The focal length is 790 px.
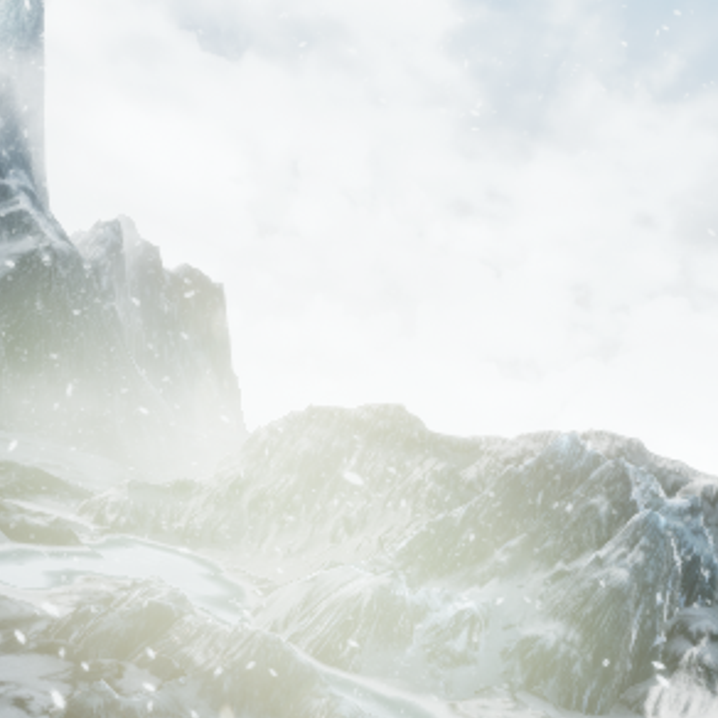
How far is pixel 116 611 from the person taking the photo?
8458 millimetres

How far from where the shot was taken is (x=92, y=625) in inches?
318

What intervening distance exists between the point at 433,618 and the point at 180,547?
26.0 ft

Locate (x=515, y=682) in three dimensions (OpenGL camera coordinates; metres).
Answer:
(2.61, -5.49, -13.02)

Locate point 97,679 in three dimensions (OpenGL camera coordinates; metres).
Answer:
(-2.45, -3.02, -7.08)

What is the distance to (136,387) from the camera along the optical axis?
45.7 metres

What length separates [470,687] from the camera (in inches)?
485

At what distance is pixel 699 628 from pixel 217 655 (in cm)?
1048

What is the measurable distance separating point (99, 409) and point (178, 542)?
23.1 m

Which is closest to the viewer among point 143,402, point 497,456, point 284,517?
point 284,517

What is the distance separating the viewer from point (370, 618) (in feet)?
40.6

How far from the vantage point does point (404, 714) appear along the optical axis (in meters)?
11.1

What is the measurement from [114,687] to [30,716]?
0.90m

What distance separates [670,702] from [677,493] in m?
7.90

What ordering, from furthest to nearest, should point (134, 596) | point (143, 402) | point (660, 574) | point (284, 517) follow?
point (143, 402) → point (284, 517) → point (660, 574) → point (134, 596)

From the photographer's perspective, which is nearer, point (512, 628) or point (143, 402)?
point (512, 628)

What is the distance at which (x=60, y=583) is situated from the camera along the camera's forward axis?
503 inches

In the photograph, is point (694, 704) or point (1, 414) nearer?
point (694, 704)

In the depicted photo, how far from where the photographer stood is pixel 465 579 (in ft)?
52.8

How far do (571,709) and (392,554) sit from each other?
17.3 feet

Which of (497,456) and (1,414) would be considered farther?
(1,414)

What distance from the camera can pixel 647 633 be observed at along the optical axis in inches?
576

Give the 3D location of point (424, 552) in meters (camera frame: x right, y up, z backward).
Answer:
(1.40, -4.26, -16.92)
